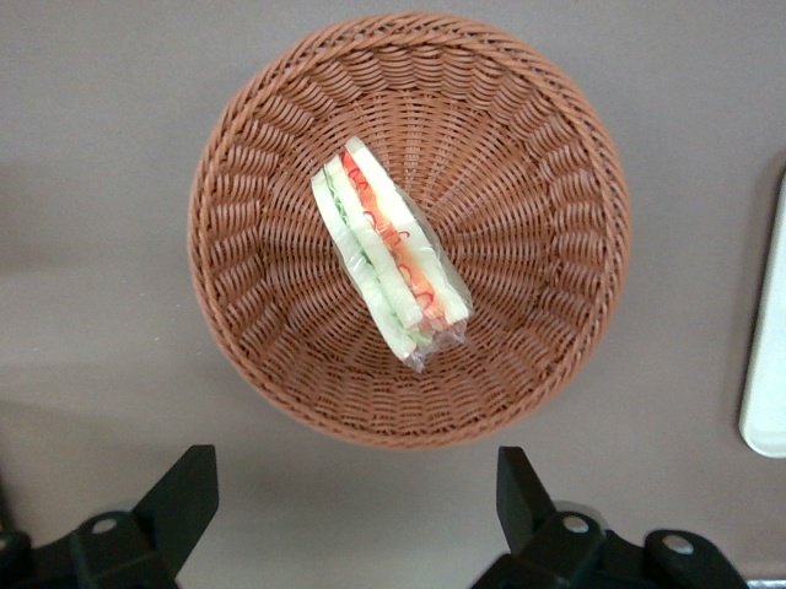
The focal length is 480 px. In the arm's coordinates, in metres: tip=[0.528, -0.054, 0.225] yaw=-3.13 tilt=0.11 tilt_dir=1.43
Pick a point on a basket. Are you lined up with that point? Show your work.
Basket: at (528, 185)
Where the gripper would land: (383, 290)
Gap right in the image ≈ 0.106 m
Gap up in the image ≈ 0.082 m
Image right, in the arm's axes = (cos(yaw), sin(yaw)) = (cos(-3.13), sin(-3.13)) = (-1.000, -0.012)
Image up, in the arm's axes = (-sin(yaw), cos(yaw)) = (0.012, -1.000)
Move = gap right × image right + gap up × image up = 0.106 × (-1.000, -0.012) + 0.082 × (0.012, -1.000) = (-0.105, -0.083) m
New position = tip + move = (0.528, -0.054) + (-0.105, -0.083) = (0.423, -0.137) m
Length of the move = √((-0.105)² + (-0.083)²) = 0.134 m
Lined up (within 0.02 m)? 0.134 ≥ 0.02, so no
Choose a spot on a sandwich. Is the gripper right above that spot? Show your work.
Sandwich: at (389, 252)
Where the gripper would land: (383, 290)
Gap right in the image ≈ 0.009 m
Gap up in the image ≈ 0.049 m
Image right, in the arm's axes = (cos(yaw), sin(yaw)) = (cos(-3.13), sin(-3.13)) = (-1.000, -0.012)
Image up, in the arm's axes = (-sin(yaw), cos(yaw)) = (0.012, -1.000)
Move = gap right × image right + gap up × image up = 0.009 × (-1.000, -0.012) + 0.049 × (0.012, -1.000) = (-0.008, -0.049) m
New position = tip + move = (0.528, -0.054) + (-0.008, -0.049) = (0.520, -0.103) m
Length of the move = √((-0.008)² + (-0.049)²) = 0.050 m
Lined up (within 0.02 m)? 0.050 ≥ 0.02, so no
